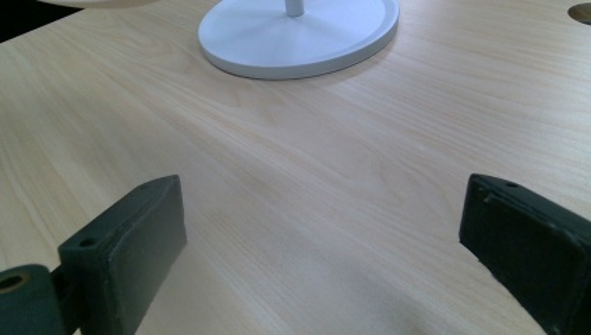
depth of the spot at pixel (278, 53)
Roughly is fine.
27 cm

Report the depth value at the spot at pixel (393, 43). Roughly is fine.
28 cm

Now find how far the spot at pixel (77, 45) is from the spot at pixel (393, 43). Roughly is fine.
36 cm

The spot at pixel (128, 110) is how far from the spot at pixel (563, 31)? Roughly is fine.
38 cm

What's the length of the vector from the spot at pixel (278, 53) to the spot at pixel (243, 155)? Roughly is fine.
11 cm

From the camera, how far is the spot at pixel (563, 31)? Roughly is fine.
26 cm

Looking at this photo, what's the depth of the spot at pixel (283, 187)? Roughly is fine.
19 cm

